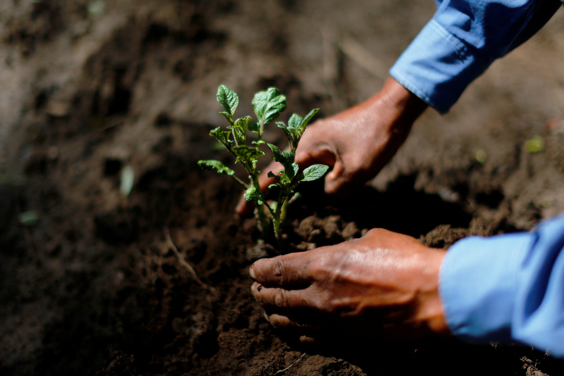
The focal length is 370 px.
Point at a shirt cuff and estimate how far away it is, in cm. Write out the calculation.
Location: (483, 286)
Edge pixels: (467, 340), (497, 236)
Apparent size = √((497 - 467)² + (340 - 236)²) = 108 px
Actual size ≈ 7.8 cm
Depth = focal length · actual size / apparent size = 370 · 7.8 / 108 = 26.7 cm
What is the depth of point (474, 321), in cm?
27.2
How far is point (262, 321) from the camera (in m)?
0.378
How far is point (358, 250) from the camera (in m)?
0.310
